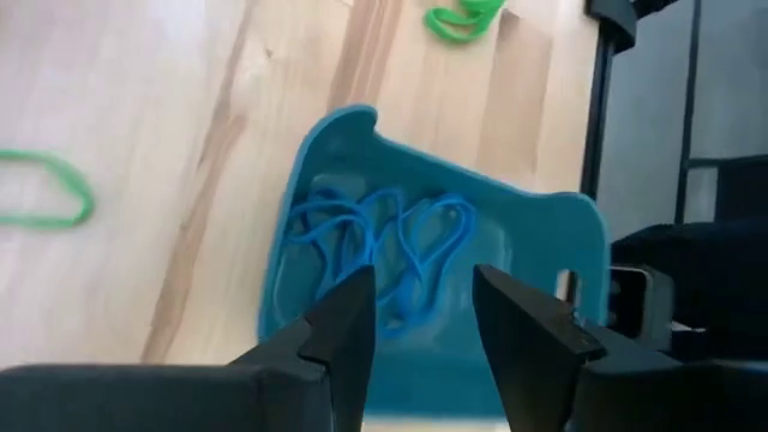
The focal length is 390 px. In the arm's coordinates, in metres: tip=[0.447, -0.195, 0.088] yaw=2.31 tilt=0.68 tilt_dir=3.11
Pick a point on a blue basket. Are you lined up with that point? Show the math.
Blue basket: pixel (527, 240)
Going straight down, the gripper lands at: (323, 279)
Error right in the picture ≈ 0.112 m
Error up in the picture ≈ 0.020 m
Picture right, in the arm's axes = (cos(yaw), sin(yaw)) = (cos(2.31), sin(2.31)) = (-0.674, 0.739)
Picture up, in the arm's axes = (-sin(yaw), cos(yaw)) = (-0.739, -0.674)
Move = error right × picture right + error up × picture up = 0.112 × (-0.674, 0.739) + 0.020 × (-0.739, -0.674) = (-0.090, 0.069) m
Target = tip + move = (0.447, -0.195) + (-0.090, 0.069) = (0.357, -0.126) m
Length of the move = √((-0.090)² + 0.069²) = 0.113 m
Lined up (within 0.02 m)? 0.113 ≥ 0.02, so no
